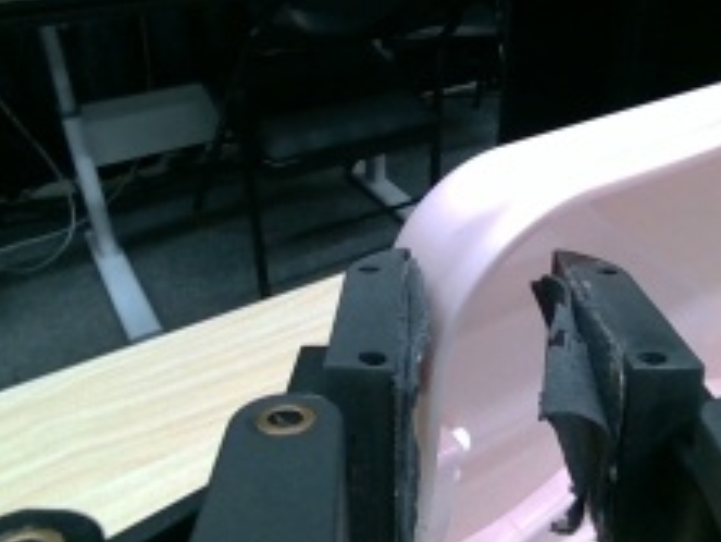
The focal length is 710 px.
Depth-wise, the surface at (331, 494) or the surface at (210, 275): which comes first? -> surface at (331, 494)
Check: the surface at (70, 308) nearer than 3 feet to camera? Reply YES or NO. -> NO.
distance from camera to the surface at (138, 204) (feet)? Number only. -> 6.7
